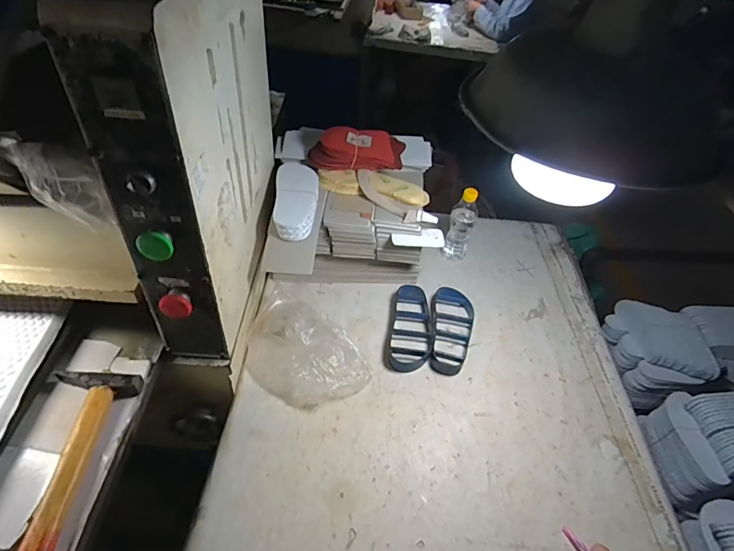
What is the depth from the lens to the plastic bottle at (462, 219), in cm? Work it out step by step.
Edges: (473, 187), (450, 259)
Real size across the view ≈ 18.0 cm
Apparent size = √((473 − 450)² + (259 − 187)²) = 76 px
Focal length ≈ 440 px
Distance from the camera = focal length × real size / apparent size = 440 × 18.0 / 76 = 104.2 cm
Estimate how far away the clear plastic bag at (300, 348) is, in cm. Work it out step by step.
Edges: (259, 313), (361, 390)
Real size across the view ≈ 24.0 cm
Apparent size = √((361 − 259)² + (390 − 313)²) = 128 px
Distance from the camera = focal length × real size / apparent size = 440 × 24.0 / 128 = 82.5 cm
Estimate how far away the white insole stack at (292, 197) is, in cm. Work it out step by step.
Edges: (299, 163), (291, 241)
Real size across the view ≈ 15.9 cm
Apparent size = √((299 − 291)² + (241 − 163)²) = 78 px
Distance from the camera = focal length × real size / apparent size = 440 × 15.9 / 78 = 89.7 cm
